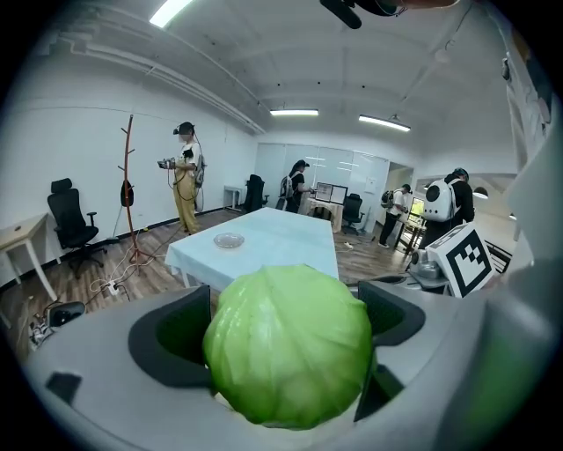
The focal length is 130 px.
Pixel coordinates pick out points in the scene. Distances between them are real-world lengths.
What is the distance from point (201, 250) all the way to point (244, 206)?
3.49m

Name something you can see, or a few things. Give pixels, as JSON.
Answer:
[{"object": "cabbage", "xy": [290, 346]}, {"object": "coat stand", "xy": [128, 189]}]

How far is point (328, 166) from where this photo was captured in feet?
13.83

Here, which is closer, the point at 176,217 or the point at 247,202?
the point at 176,217

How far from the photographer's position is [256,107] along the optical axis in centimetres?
361.4

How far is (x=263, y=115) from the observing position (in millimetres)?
4166

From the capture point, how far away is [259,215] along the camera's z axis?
130.7cm

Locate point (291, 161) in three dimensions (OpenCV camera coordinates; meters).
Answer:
(0.328, -2.234, 4.568)

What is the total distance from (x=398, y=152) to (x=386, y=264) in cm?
382.8

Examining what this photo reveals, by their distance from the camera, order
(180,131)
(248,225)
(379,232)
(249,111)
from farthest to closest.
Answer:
1. (379,232)
2. (249,111)
3. (180,131)
4. (248,225)

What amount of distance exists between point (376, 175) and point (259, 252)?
4869mm

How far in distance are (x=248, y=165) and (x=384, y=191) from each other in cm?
504.6

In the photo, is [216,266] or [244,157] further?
[244,157]

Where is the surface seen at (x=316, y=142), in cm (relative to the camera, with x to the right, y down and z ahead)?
(116.9, -281.0, 413.0)

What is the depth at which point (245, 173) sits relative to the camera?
188.69 inches

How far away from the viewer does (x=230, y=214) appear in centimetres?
386.7

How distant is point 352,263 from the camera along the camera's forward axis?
7.347 feet

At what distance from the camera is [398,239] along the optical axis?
10.880 feet
